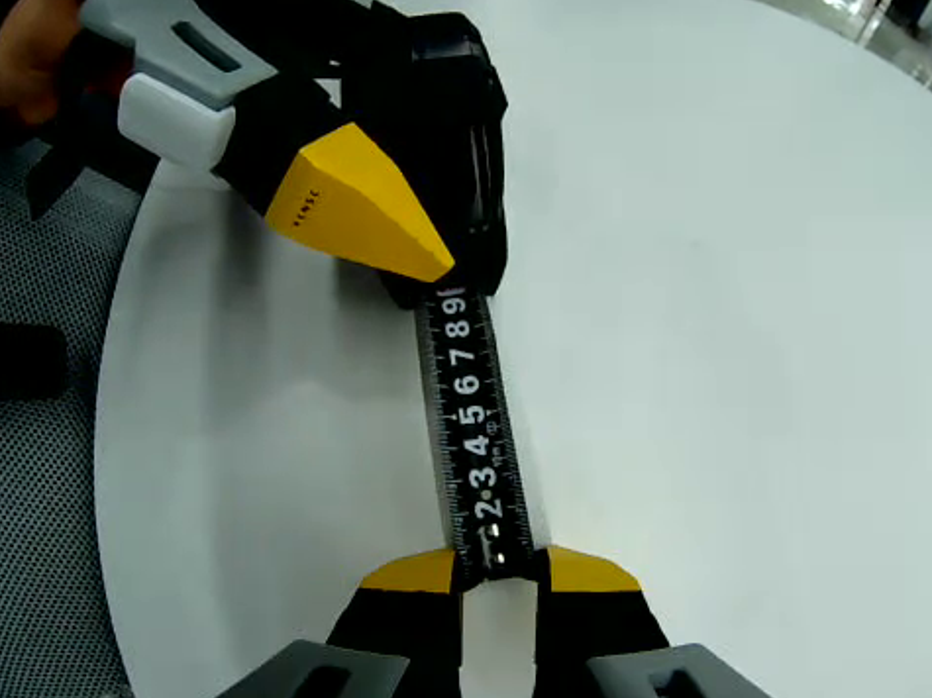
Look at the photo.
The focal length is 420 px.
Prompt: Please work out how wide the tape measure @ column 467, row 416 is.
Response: 0.025 m.

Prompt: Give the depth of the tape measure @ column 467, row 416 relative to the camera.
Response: 0.125 m.

